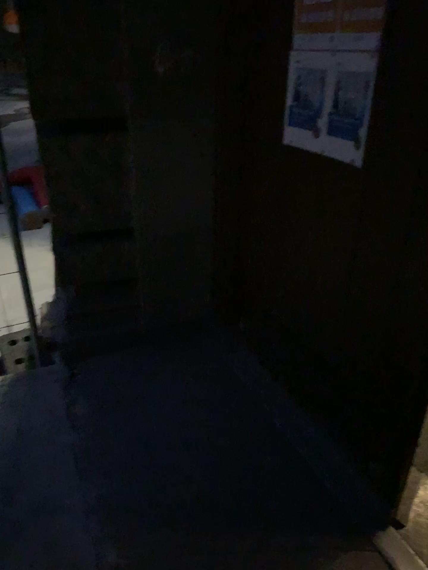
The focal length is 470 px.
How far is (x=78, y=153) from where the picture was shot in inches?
81.4

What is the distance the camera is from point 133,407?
6.87ft

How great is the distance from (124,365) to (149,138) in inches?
43.5

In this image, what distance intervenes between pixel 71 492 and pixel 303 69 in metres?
1.69

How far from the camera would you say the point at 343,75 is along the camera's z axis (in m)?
1.41

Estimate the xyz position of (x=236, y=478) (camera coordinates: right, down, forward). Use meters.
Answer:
(0.09, 0.74, 1.74)

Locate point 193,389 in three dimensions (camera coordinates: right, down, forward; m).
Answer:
(-0.09, 0.52, 2.20)

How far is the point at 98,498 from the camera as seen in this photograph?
5.48ft

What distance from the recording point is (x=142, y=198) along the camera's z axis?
7.17 ft

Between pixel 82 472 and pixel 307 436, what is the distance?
89 cm

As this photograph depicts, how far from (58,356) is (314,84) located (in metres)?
1.76

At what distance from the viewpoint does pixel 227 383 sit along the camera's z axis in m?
2.24

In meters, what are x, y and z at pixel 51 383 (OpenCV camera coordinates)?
(-0.77, 0.50, 2.26)

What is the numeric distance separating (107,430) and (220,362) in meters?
0.67

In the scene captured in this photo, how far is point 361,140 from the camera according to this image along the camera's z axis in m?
1.37

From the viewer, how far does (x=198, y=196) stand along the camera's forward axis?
2.25m

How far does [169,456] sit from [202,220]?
3.59 feet

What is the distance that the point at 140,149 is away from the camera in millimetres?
2076
